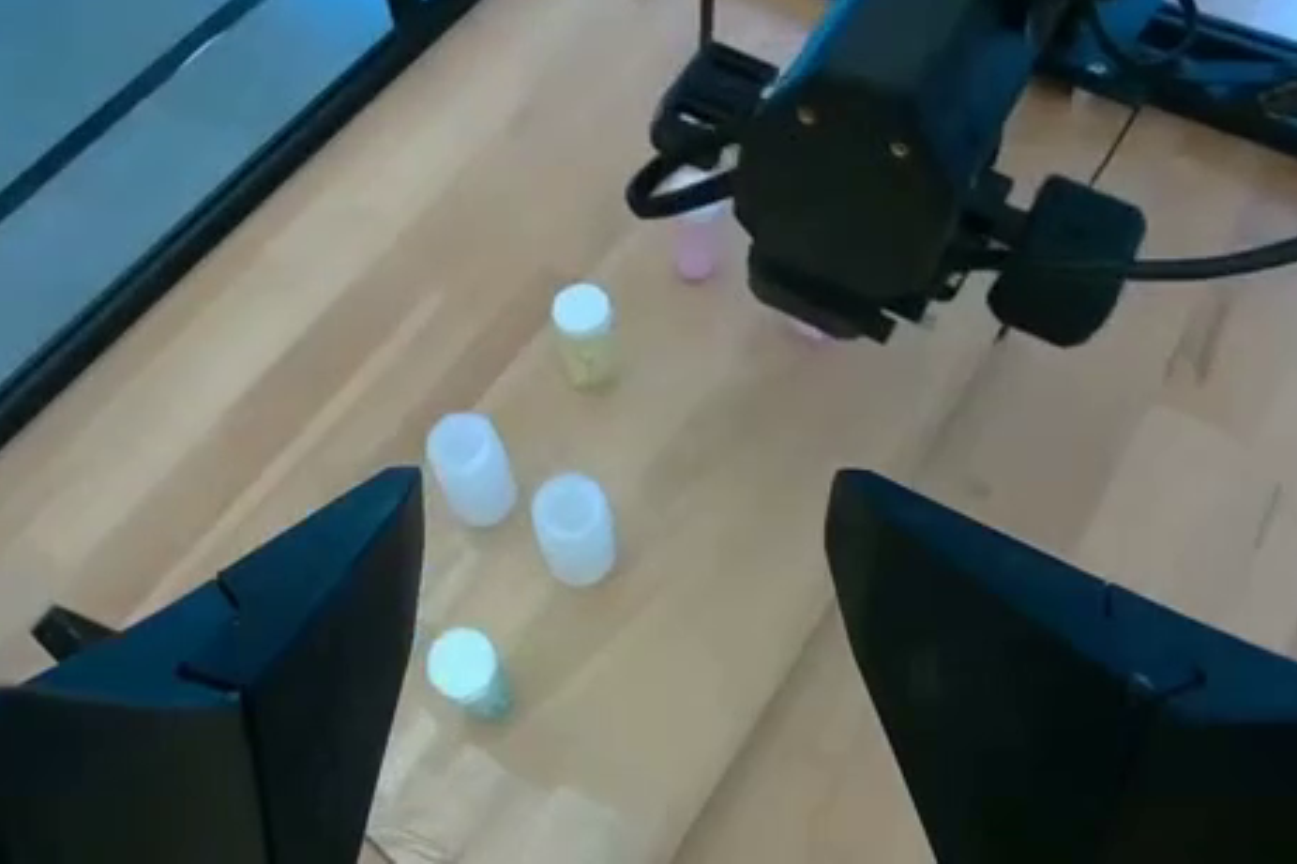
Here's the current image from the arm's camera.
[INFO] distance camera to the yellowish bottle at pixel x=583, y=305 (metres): 0.426
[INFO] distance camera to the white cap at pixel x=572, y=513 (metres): 0.376
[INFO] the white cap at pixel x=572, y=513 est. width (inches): 1.3
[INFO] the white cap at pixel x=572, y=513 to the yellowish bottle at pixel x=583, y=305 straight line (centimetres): 10.2
